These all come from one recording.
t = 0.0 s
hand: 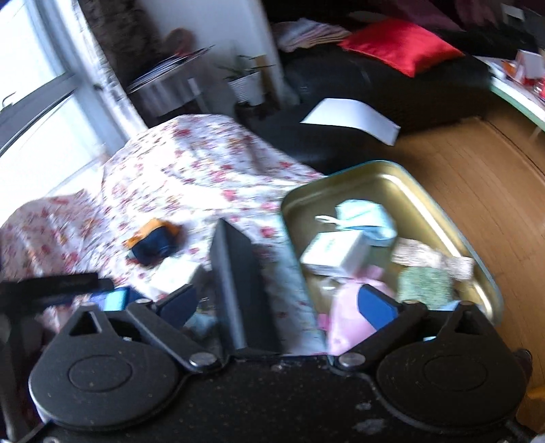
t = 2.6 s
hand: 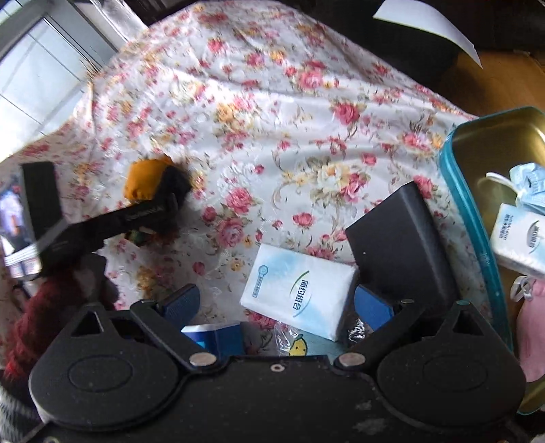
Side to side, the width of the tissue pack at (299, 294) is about 1.8 inches.
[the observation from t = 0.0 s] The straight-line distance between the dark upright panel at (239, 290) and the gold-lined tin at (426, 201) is 10.1 inches.
